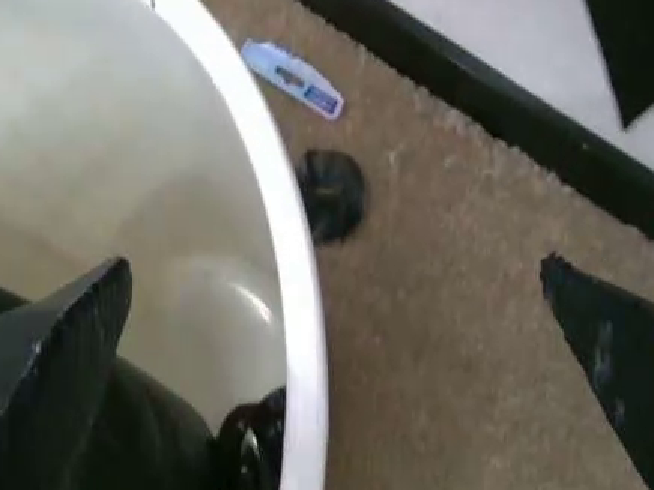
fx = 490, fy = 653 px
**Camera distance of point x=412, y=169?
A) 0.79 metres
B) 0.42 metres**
B

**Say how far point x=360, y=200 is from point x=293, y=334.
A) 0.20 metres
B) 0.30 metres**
B

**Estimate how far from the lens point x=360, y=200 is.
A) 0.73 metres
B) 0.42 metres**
B

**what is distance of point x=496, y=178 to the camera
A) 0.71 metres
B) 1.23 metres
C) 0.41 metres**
C

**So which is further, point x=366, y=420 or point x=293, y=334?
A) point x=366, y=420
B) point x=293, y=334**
A

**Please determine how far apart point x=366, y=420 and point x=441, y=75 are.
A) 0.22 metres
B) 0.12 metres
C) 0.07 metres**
A

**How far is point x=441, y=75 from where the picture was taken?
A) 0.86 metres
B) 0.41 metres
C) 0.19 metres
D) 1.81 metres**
B

